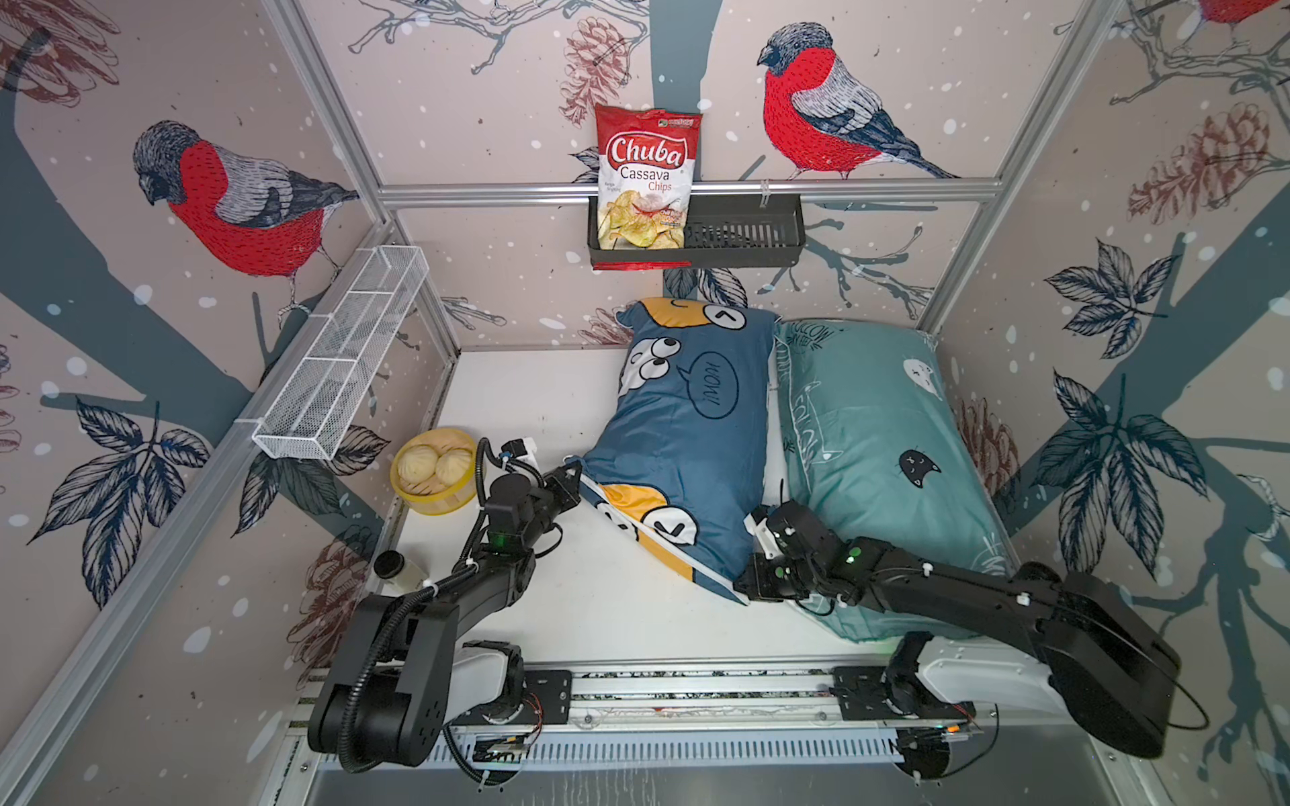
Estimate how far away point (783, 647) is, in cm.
79.4
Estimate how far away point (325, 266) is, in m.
0.847
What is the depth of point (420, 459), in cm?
95.7
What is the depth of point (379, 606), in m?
0.458
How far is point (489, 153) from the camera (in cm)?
91.5
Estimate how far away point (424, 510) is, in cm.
94.9
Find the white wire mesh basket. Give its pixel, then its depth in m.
(312, 418), 0.710 m
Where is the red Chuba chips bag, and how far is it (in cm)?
(648, 158), 84.5 cm
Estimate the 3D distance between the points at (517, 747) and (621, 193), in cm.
89.4
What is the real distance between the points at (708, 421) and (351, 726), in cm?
64.6
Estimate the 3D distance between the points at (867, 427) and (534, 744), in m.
0.739
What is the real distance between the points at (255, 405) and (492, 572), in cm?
40.0
